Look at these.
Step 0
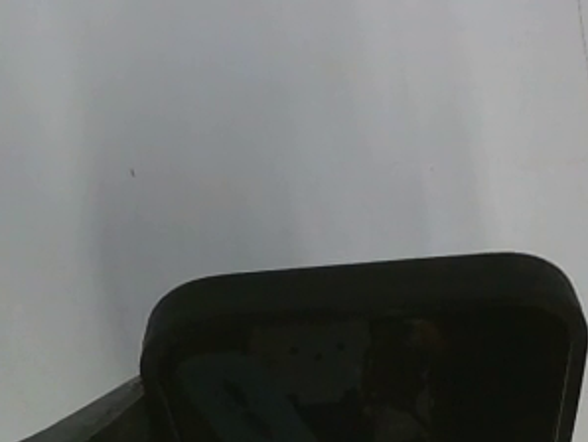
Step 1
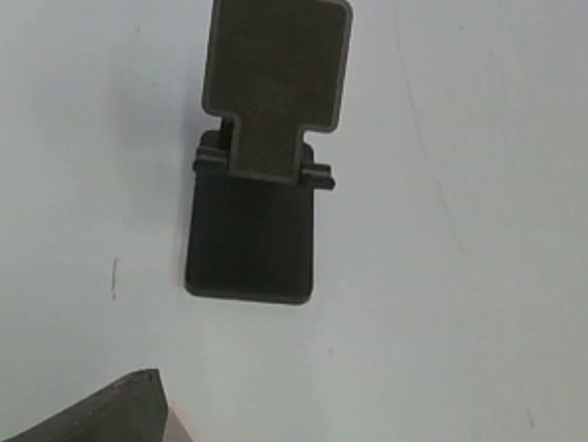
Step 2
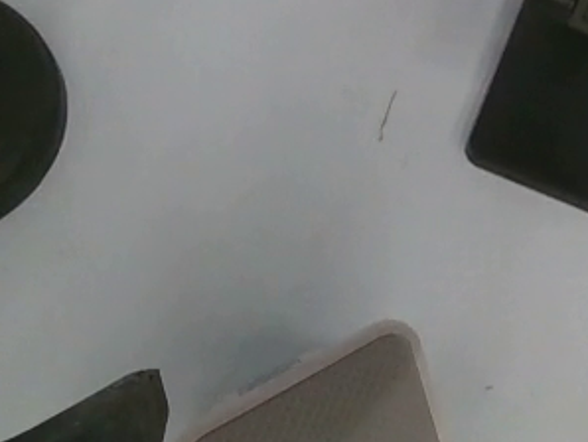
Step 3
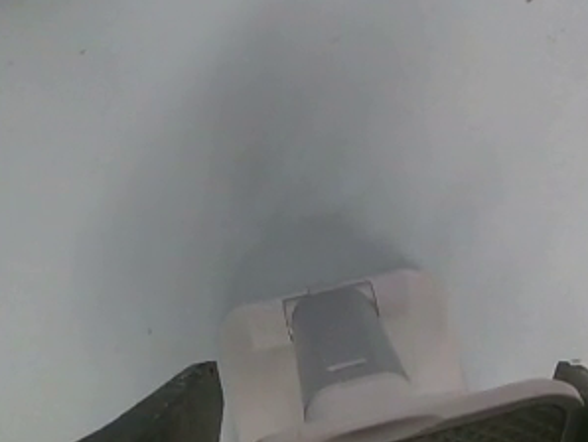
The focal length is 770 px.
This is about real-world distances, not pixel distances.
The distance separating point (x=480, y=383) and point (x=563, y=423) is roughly 11.8 cm.
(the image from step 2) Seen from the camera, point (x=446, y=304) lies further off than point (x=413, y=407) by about 11.2 cm.
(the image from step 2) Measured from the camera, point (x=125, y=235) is 31.8 cm away.
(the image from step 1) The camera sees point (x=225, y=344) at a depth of 41.2 cm.
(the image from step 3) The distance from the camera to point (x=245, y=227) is 23.5 cm.
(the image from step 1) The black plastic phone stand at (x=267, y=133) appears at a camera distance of 39.3 cm.
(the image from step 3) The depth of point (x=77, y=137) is 23.9 cm.
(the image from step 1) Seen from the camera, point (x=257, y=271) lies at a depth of 43.3 cm.
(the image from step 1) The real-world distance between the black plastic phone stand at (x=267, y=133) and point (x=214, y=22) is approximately 5.8 cm.
